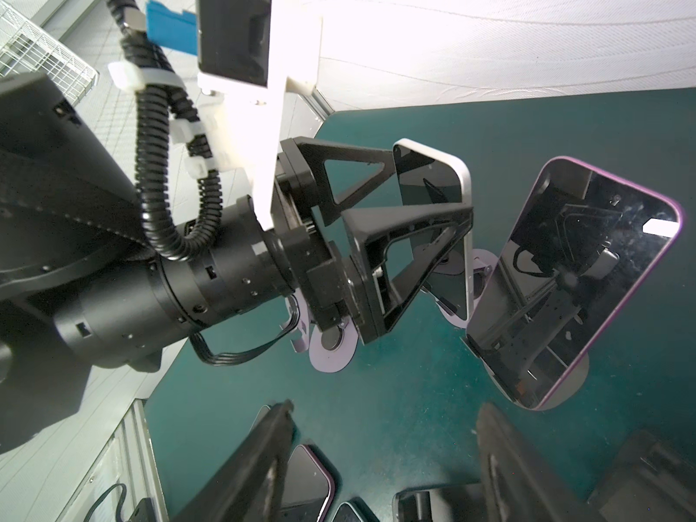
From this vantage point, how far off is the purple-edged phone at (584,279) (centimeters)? 16.1 centimeters
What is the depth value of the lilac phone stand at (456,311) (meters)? 0.264 meters
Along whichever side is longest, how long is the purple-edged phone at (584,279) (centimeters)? 14.9 centimeters
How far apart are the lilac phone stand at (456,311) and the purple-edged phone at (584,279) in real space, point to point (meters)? 0.117 meters
